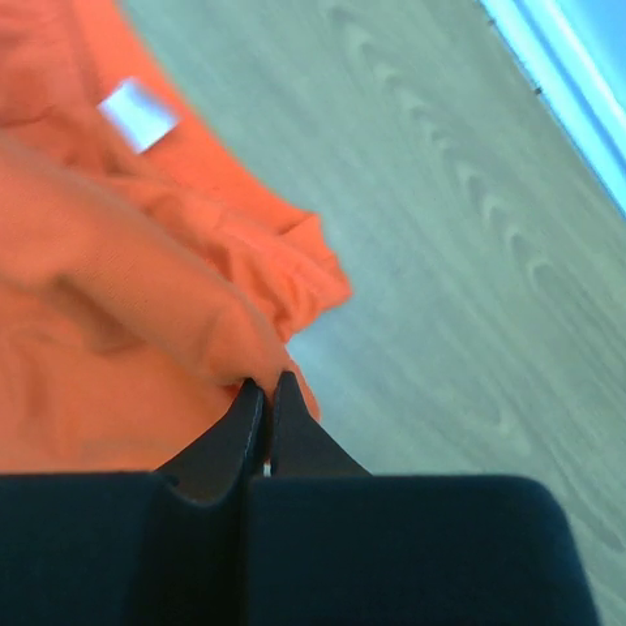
In this image, the depth of the small white tag is roughly 214 mm.
The span of the small white tag from edge to edge is 26 mm.
